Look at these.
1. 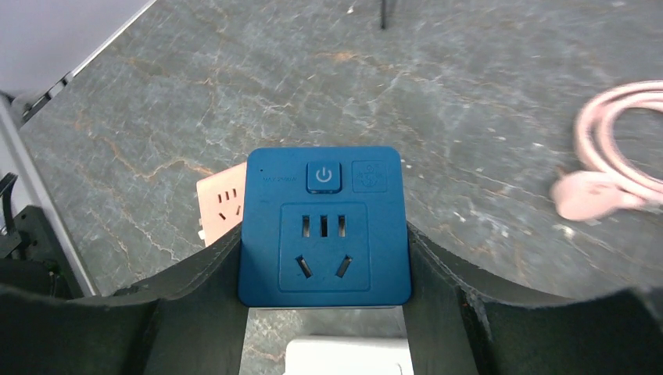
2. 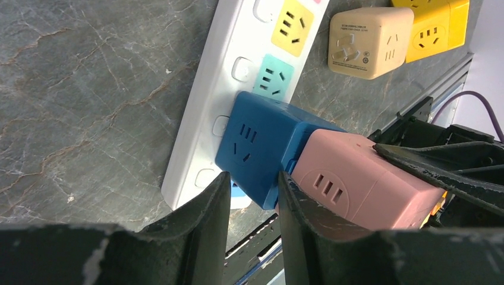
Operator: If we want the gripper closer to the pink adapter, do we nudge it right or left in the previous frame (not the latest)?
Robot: Right.
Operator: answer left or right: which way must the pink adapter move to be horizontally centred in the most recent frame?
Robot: Left.
